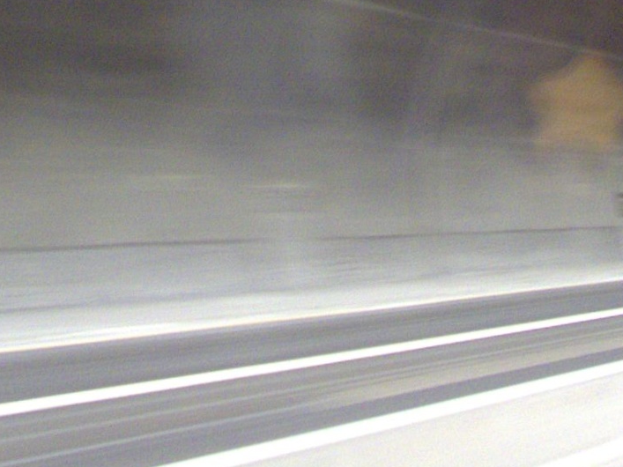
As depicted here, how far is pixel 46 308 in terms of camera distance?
33.0 ft

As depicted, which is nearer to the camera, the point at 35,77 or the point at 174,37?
the point at 35,77

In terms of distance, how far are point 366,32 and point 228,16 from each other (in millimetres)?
2495

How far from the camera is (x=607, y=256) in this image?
59.5 ft

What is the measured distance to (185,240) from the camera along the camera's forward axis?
11.5m

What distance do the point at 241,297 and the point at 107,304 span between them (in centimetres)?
176

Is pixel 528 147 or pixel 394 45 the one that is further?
pixel 528 147

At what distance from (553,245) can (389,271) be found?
4650 mm

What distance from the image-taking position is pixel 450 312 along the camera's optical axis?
11035 millimetres

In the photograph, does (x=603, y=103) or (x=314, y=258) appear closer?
(x=314, y=258)

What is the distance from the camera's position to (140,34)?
10.7 m

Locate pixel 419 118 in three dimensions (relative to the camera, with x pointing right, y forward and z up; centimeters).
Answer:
(179, 1448, 184)

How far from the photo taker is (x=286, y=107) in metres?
12.6

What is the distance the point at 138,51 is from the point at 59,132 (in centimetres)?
140

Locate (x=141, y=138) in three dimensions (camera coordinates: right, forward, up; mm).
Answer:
(-2175, 11078, 1165)

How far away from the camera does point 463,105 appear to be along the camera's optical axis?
49.5 feet

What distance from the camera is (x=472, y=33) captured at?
14.4m

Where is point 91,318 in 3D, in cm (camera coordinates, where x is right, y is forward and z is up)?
(-241, 955, -89)

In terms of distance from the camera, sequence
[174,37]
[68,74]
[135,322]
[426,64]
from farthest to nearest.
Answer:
[426,64]
[174,37]
[68,74]
[135,322]

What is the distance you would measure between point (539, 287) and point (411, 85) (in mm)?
3711

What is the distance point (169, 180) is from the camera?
37.4 feet

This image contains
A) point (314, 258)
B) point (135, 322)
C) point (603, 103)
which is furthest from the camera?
point (603, 103)

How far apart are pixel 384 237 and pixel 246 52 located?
12.9ft
